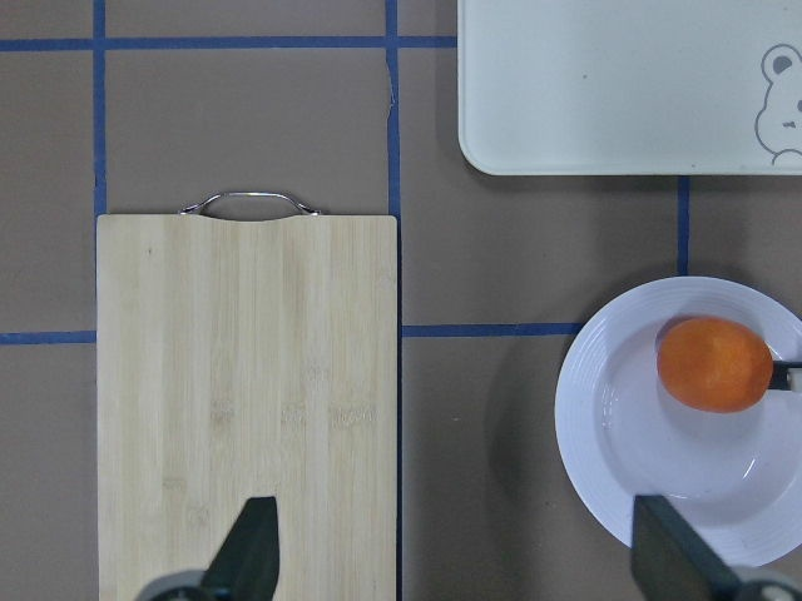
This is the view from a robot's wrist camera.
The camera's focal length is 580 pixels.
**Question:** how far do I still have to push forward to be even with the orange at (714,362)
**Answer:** 273 millimeters

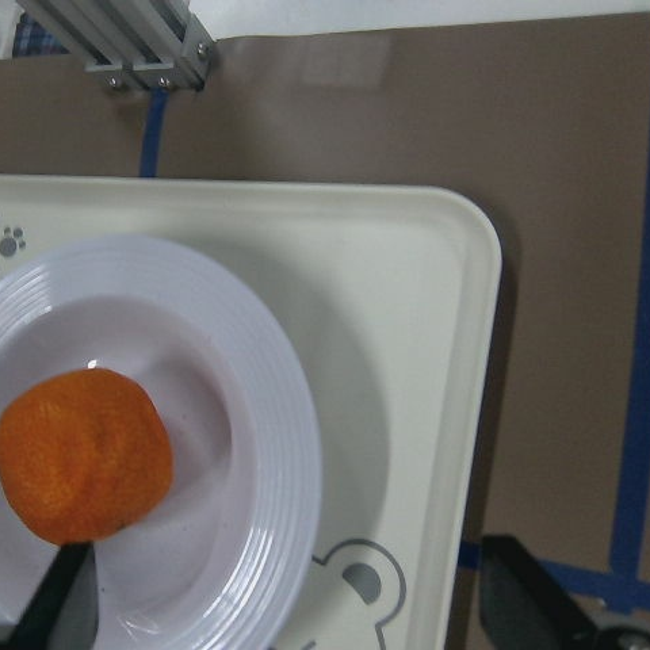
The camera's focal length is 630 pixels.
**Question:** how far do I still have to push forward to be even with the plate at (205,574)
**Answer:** 113 millimeters

